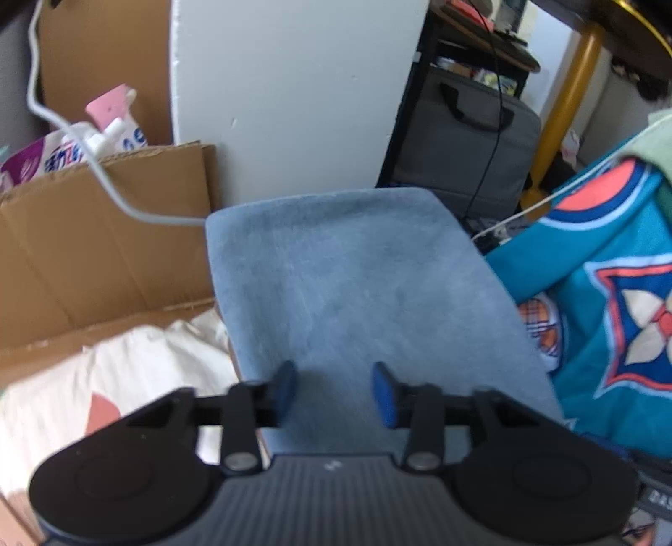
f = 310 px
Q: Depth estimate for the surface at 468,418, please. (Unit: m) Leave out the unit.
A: 0.085
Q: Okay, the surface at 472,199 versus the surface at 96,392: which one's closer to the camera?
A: surface at 96,392
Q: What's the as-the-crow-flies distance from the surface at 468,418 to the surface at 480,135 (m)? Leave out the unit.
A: 0.585
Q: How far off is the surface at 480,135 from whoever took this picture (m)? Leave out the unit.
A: 0.489
